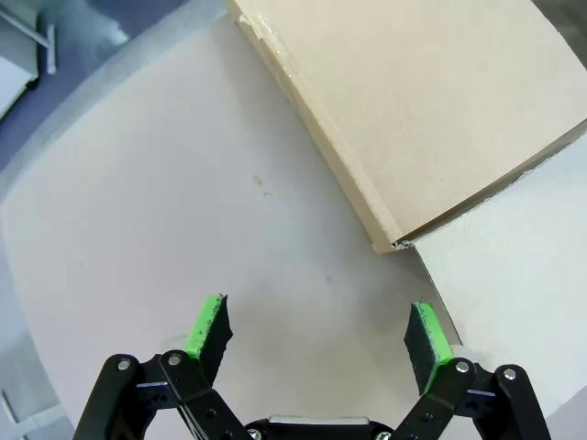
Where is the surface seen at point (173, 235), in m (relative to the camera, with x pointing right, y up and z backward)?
(-0.098, -0.008, -0.262)

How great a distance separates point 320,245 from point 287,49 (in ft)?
0.457

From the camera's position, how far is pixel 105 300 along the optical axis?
0.269 m

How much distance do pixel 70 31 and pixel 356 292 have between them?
6.742 feet

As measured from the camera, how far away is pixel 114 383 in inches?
3.61

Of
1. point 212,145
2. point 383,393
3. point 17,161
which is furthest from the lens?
point 17,161

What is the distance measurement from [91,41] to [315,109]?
1.789 metres

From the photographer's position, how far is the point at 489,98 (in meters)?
0.129

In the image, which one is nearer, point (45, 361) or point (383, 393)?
point (383, 393)

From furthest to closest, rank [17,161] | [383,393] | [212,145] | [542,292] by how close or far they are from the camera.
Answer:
[17,161], [212,145], [383,393], [542,292]

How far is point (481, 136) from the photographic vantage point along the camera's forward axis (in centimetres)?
12.9

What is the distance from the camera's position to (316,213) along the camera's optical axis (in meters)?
0.244

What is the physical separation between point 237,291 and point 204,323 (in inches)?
4.61

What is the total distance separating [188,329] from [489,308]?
0.218m

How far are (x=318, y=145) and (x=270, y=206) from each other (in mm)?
59

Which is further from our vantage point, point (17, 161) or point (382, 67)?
point (17, 161)

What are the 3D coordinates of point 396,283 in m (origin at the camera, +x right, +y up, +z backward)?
(0.074, -0.042, -0.230)

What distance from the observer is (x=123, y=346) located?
0.857ft

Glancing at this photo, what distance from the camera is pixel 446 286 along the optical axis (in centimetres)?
12.6

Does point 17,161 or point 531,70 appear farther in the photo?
point 17,161

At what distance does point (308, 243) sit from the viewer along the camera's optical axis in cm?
24.3

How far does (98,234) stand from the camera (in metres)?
0.276

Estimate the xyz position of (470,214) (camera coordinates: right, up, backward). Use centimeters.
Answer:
(7.5, 0.5, -12.8)
